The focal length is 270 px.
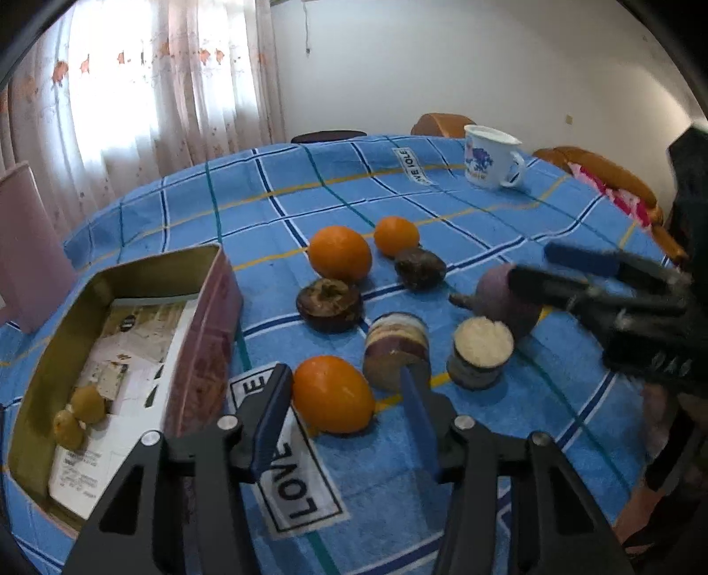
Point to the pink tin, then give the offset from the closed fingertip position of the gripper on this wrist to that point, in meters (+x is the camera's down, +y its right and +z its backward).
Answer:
[195,336], offset (-0.017, -0.076, 0.010)

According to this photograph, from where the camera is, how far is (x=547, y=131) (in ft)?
5.641

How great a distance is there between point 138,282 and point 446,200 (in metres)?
0.367

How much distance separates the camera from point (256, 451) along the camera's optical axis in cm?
6.4

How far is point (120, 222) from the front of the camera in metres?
0.290

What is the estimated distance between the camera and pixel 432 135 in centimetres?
126.7

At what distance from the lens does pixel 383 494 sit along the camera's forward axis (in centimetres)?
9.7

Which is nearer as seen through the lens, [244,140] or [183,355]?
[183,355]

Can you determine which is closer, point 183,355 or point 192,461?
point 192,461

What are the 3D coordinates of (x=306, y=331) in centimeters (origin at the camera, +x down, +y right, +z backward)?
(1.9, -2.6, -17.2)

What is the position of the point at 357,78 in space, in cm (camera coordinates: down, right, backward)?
(-197.4, 9.7, -177.0)

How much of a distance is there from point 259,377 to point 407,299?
114mm

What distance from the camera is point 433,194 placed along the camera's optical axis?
344 millimetres

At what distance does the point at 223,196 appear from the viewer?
333mm

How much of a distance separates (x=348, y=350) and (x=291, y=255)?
0.115 metres

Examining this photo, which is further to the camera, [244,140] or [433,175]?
[244,140]

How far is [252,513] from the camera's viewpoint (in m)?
0.091
